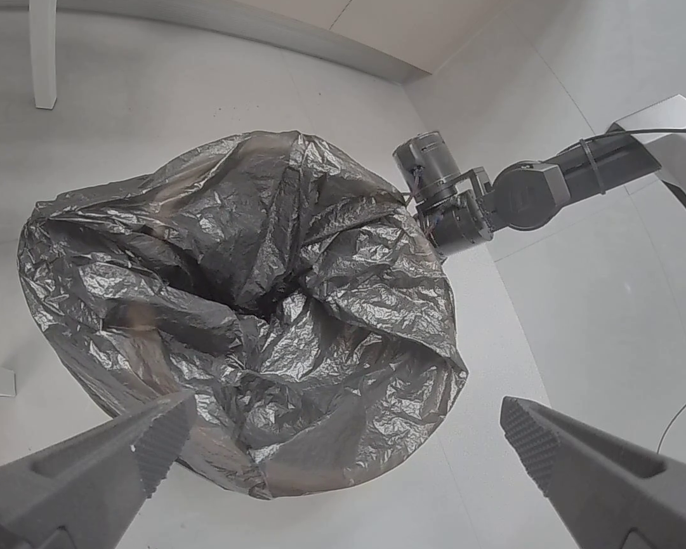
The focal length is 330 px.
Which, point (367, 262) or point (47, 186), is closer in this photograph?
point (367, 262)

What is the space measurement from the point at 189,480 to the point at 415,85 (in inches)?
43.39

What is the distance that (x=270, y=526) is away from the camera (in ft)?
1.11

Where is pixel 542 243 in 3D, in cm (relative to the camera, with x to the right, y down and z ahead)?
(51.4, -7.1, 76.1)

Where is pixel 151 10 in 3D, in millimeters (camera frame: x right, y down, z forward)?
(-368, -490, 443)

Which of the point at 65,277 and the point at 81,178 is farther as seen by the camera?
the point at 81,178

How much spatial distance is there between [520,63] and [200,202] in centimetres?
90.3

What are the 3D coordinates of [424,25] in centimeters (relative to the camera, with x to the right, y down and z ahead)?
(20.7, -61.6, 66.6)

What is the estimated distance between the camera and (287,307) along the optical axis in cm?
27.6

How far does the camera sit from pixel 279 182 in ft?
0.71

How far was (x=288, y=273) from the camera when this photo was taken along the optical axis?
26.1cm

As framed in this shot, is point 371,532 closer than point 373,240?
No

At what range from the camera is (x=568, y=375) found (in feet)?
2.48

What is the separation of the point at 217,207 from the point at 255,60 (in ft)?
1.99

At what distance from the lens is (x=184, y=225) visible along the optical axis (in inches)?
5.90

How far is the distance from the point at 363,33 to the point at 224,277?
735 millimetres

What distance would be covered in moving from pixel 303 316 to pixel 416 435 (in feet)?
0.43

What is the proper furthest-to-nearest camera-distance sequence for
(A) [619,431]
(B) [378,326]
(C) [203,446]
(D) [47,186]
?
(A) [619,431], (D) [47,186], (B) [378,326], (C) [203,446]

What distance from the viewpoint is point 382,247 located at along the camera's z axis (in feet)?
0.86

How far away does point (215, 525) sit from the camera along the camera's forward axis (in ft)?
1.00

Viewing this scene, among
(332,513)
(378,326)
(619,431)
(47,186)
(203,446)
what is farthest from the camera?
(619,431)

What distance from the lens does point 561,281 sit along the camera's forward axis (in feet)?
2.43

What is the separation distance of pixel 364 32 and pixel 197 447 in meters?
0.83
